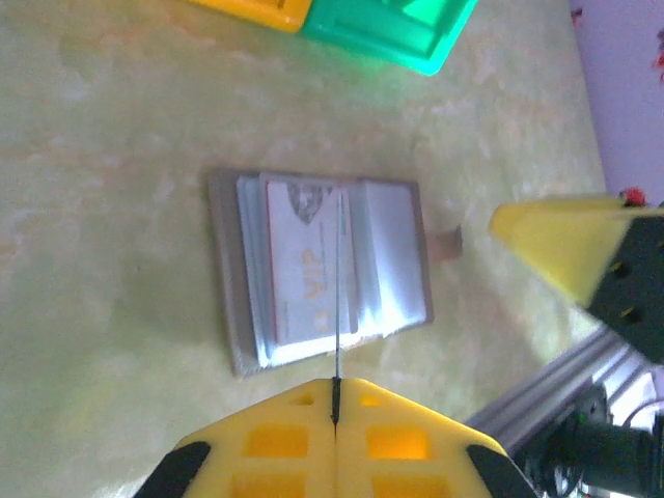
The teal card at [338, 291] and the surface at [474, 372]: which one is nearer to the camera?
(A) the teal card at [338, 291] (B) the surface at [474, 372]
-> A
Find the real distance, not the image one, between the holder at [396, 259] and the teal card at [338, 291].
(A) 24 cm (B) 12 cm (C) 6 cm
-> C
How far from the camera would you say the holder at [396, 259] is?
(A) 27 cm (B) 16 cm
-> A
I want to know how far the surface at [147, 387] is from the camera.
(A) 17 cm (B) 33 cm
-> A
